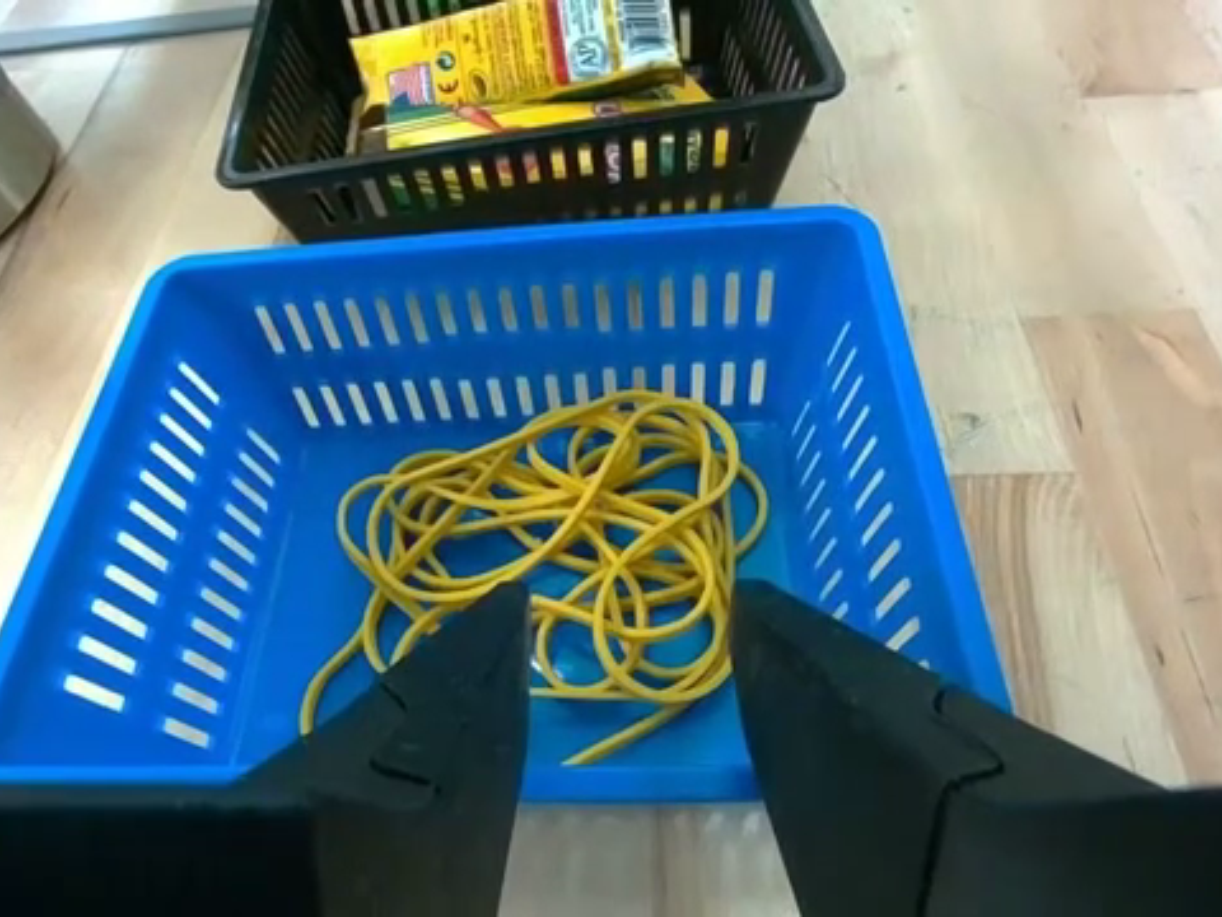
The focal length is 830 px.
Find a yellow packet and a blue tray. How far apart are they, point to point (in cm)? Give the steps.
Yellow packet: pixel (520, 49), depth ~ 23.0 cm
Blue tray: pixel (316, 357), depth ~ 19.5 cm
Gap across the image ~ 10.2 cm
Depth gap = 23.0 - 19.5 = 3.5 cm
Distance = sqrt(gap across the image**2 + depth gap**2) = sqrt(10.2**2 + 3.5**2) = 10.8 cm
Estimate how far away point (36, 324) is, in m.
0.26
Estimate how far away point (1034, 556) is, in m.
0.18
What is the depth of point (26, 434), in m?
0.24
